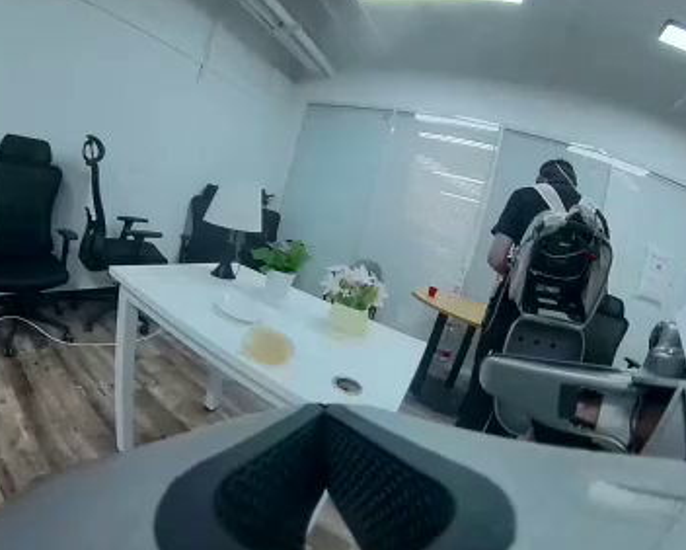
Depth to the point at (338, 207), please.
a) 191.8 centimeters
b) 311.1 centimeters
b) 311.1 centimeters

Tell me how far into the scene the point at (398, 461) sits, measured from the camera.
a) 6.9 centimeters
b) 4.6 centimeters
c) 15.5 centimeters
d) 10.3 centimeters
a) 6.9 centimeters

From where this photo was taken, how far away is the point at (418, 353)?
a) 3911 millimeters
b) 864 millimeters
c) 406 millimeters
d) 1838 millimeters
b) 864 millimeters

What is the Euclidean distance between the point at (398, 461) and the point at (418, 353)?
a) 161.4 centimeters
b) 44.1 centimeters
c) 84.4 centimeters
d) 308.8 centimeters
c) 84.4 centimeters

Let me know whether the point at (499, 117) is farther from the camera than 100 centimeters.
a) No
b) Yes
b) Yes

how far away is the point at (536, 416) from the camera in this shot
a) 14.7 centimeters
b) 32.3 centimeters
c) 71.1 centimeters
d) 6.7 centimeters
a) 14.7 centimeters

